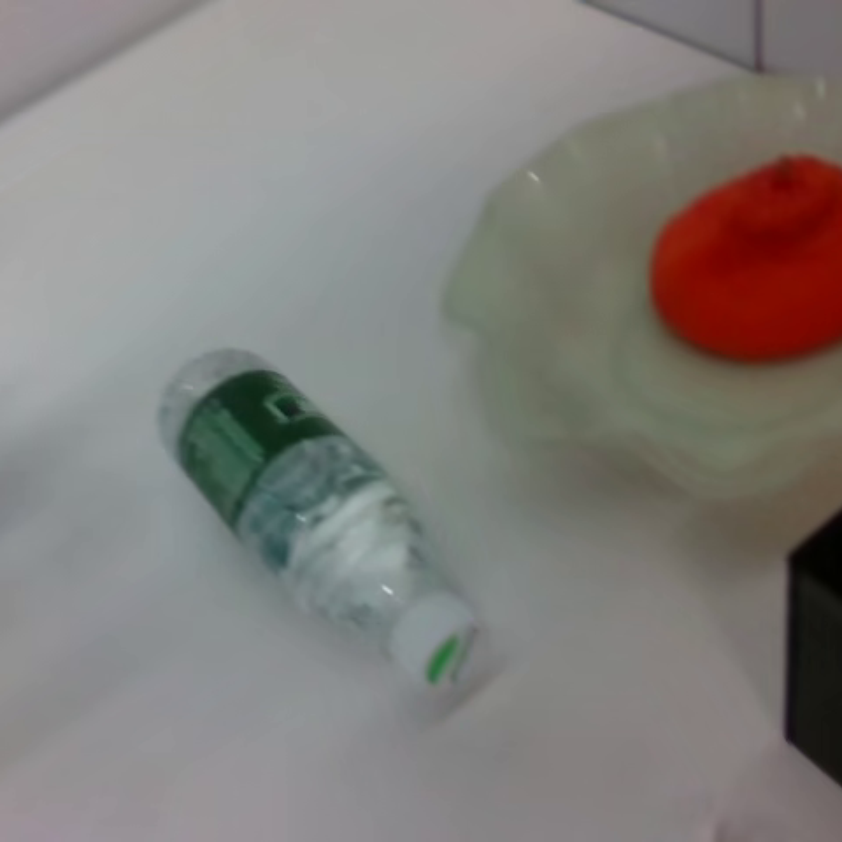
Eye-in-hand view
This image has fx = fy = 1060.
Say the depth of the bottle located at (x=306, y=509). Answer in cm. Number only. 38.7
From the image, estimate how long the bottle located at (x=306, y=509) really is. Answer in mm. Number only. 176
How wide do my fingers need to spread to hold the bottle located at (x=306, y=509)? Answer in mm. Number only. 56
